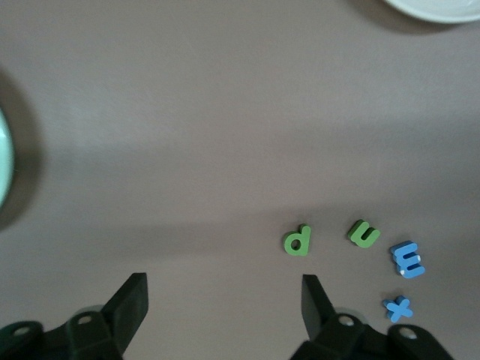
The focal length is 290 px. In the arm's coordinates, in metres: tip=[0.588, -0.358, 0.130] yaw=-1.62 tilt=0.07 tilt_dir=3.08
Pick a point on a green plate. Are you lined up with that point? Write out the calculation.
Green plate: at (5, 138)
Going straight down, the gripper lands at: (232, 223)
Offset right in the picture ≈ -0.199 m
Offset up in the picture ≈ 0.091 m
Picture right, in the arm's axes = (cos(yaw), sin(yaw)) = (cos(-1.62), sin(-1.62)) = (-0.049, -0.999)
Picture up, in the arm's axes = (-sin(yaw), cos(yaw)) = (0.999, -0.049)
Move = offset right · picture right + offset up · picture up = -0.199 · (-0.049, -0.999) + 0.091 · (0.999, -0.049) = (0.101, 0.194) m
Target = tip + move = (0.588, -0.358) + (0.101, 0.194) = (0.689, -0.164) m
Distance to move = √(0.101² + 0.194²) = 0.219 m
Lined up (within 0.02 m)? 0.219 ≥ 0.02, so no
